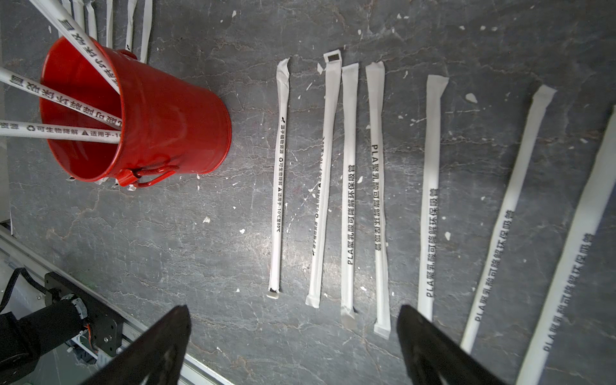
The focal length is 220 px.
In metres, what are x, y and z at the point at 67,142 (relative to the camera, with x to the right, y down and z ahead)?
(-0.186, -0.038, 0.174)

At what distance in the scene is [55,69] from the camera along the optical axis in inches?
6.10

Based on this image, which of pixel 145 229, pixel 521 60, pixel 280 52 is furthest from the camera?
pixel 145 229

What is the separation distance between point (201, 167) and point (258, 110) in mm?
84

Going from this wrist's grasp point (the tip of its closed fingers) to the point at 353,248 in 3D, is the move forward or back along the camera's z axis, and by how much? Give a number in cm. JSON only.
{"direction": "forward", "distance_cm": 11.4}

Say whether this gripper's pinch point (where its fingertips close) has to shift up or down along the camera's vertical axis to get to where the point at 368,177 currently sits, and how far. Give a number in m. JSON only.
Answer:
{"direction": "up", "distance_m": 0.064}

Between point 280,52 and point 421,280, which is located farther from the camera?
point 280,52

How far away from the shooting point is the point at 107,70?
0.140 metres

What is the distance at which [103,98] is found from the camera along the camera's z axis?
185 millimetres

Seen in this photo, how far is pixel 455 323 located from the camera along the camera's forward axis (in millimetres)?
190

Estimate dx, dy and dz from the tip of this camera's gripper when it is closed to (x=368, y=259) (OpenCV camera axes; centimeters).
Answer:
(6.9, 1.0, 11.3)

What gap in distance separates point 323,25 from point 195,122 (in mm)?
144

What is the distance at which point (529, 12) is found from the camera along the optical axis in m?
0.153

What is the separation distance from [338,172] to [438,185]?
0.086 m

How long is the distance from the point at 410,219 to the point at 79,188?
479mm

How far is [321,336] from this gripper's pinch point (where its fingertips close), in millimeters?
172

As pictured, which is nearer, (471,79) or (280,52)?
(471,79)

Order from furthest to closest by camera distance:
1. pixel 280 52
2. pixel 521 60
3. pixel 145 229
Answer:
pixel 145 229
pixel 280 52
pixel 521 60

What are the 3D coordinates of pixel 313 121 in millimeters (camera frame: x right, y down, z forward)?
(17, -65, 212)

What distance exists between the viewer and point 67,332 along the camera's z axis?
1.138ft

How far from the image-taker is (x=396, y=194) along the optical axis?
0.194 m

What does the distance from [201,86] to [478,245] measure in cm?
31.2

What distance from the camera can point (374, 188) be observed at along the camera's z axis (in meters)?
0.194

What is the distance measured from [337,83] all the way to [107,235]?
395mm

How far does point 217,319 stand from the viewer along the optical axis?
0.283 m

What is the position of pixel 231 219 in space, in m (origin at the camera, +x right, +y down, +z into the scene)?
(-0.077, 0.030, 0.257)

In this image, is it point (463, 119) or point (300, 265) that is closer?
point (463, 119)
